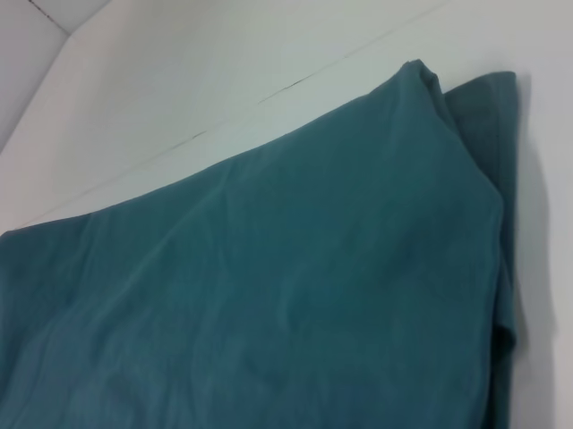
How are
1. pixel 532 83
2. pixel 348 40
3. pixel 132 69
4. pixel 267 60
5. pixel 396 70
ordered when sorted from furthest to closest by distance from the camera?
pixel 132 69
pixel 267 60
pixel 348 40
pixel 396 70
pixel 532 83

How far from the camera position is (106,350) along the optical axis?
1.182 ft

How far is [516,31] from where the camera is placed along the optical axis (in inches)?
13.06

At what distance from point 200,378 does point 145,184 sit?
0.29 m

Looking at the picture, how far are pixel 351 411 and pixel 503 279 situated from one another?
0.09 metres

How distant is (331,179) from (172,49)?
1.637 feet

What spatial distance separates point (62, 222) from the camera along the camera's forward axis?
1.821ft

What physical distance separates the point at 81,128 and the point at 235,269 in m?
0.56

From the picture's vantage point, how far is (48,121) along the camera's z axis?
92.9 centimetres

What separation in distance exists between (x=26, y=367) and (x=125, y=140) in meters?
0.31

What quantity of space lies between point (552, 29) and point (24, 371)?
435 mm

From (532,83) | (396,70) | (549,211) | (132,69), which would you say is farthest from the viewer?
(132,69)

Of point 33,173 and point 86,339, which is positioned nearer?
point 86,339

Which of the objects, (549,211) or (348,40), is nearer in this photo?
(549,211)

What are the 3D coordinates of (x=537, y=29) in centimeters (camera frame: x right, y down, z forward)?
(14.4, -11.0, 32.1)

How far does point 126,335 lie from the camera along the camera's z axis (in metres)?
0.36

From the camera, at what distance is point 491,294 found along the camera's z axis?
0.760ft

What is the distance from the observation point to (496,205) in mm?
252

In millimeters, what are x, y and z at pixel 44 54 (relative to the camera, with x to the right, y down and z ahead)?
(-515, -342, 1142)

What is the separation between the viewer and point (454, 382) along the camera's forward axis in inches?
8.59

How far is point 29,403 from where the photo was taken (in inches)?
14.83

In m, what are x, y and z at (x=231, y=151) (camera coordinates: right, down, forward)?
(-0.053, -0.058, 0.476)

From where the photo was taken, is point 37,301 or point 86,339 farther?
point 37,301
